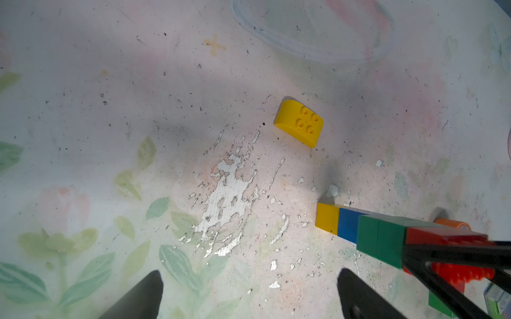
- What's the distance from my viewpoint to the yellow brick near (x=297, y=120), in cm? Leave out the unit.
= 21.2
